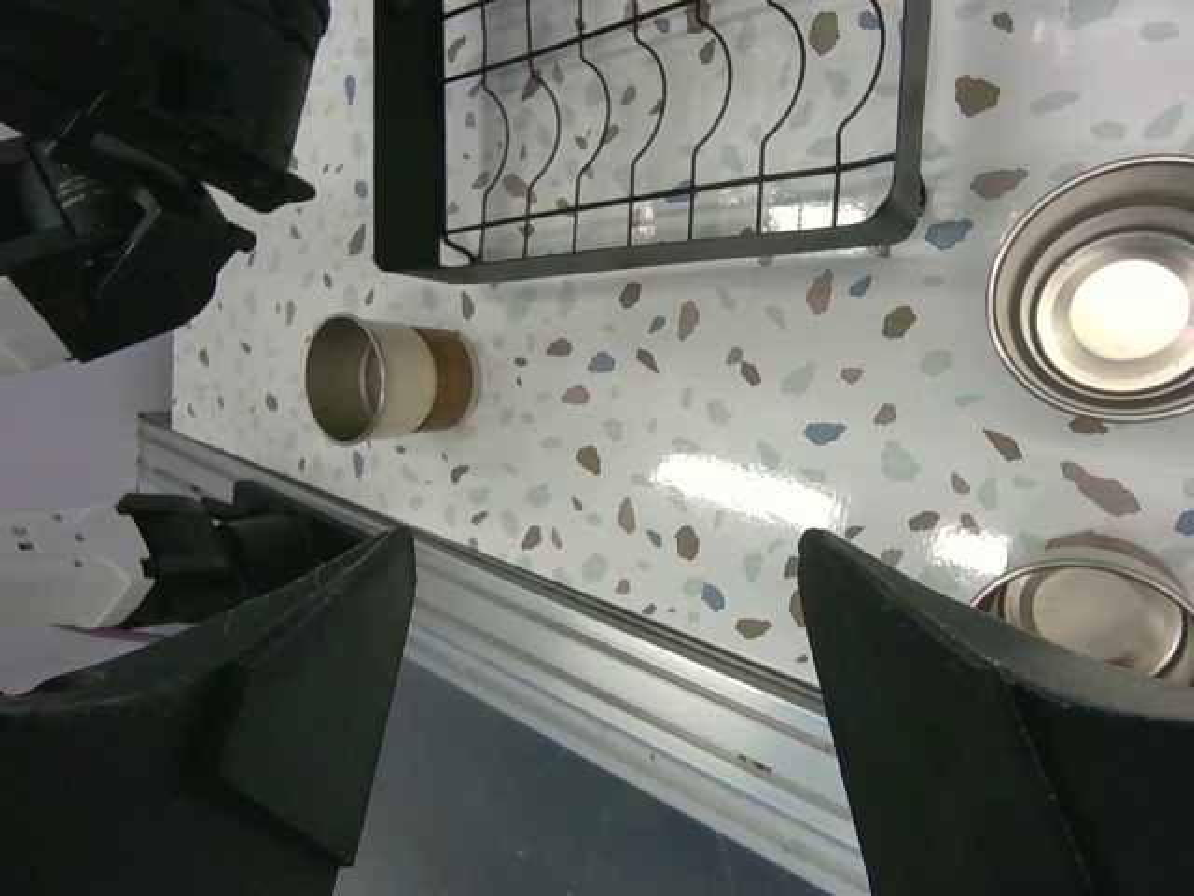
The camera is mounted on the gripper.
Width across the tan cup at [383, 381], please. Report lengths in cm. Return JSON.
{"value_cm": 6.7}
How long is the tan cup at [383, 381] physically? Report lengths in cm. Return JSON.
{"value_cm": 10.4}
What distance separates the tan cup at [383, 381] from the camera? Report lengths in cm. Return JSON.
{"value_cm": 40.9}
